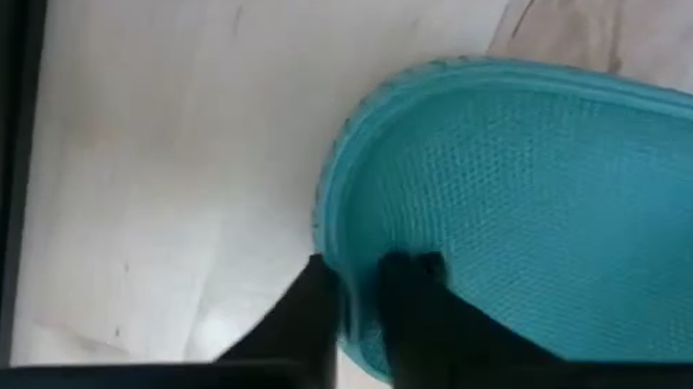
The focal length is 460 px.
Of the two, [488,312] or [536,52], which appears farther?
[488,312]

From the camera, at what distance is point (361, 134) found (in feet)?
0.30

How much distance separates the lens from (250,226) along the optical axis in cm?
10.1

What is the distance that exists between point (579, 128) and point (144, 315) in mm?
107

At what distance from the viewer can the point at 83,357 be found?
11.2 cm

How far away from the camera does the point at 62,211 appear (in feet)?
0.32

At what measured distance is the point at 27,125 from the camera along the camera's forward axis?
8.8 cm

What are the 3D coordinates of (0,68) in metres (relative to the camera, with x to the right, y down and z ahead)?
(-0.066, -0.024, 0.082)

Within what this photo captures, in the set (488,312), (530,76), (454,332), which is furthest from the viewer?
(488,312)

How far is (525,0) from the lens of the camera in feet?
0.28

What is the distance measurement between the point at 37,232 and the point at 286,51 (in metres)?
0.07

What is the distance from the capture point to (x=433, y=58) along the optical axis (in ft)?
0.29

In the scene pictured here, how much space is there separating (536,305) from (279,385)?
92 mm

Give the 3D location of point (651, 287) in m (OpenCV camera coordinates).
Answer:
(0.070, 0.022, 0.110)

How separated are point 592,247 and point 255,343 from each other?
0.266 ft

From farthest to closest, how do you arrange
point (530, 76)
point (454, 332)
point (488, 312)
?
point (488, 312)
point (530, 76)
point (454, 332)

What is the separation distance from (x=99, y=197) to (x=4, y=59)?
0.105 feet

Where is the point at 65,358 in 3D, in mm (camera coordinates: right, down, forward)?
(-73, 43, 112)

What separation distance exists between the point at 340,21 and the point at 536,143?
0.154ft

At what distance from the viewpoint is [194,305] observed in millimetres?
108

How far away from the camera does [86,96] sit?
0.09 m

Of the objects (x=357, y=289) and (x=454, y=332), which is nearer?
(x=454, y=332)
